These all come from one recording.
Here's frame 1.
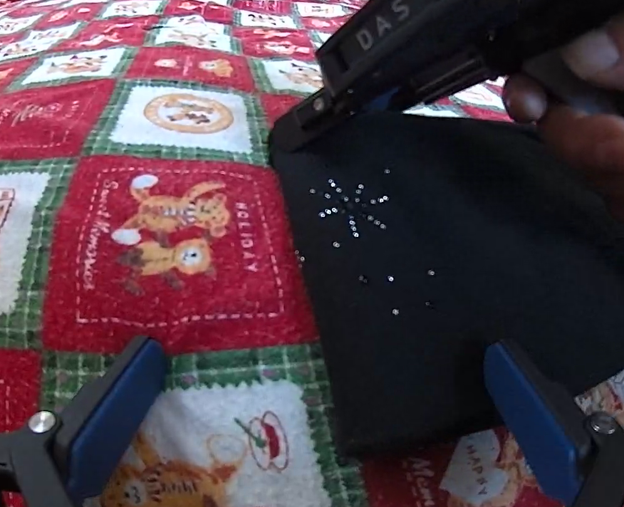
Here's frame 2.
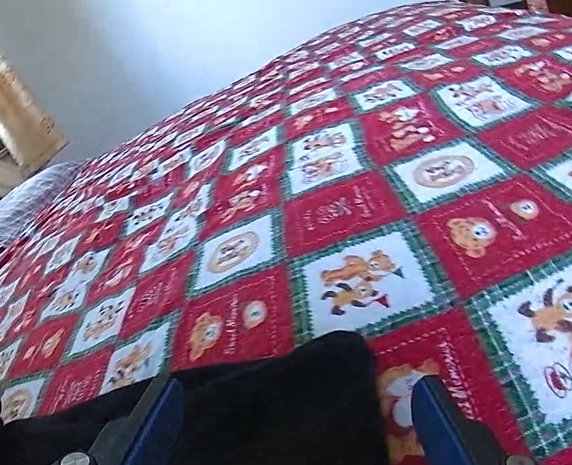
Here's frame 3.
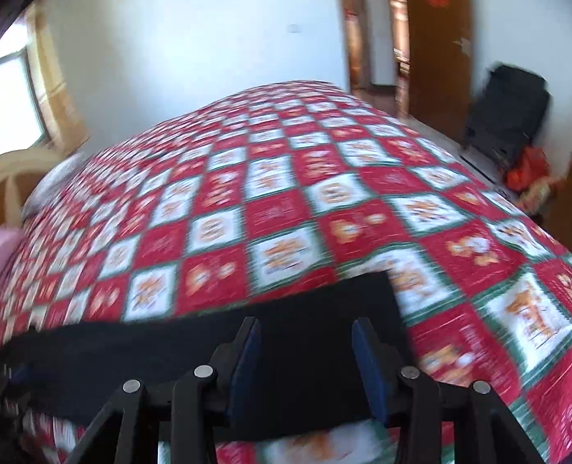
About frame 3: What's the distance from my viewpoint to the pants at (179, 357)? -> 21.5 cm
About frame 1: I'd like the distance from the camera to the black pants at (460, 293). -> 13.2 cm
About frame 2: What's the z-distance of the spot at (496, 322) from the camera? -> 18.0 cm
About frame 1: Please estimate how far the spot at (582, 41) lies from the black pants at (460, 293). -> 9.5 cm
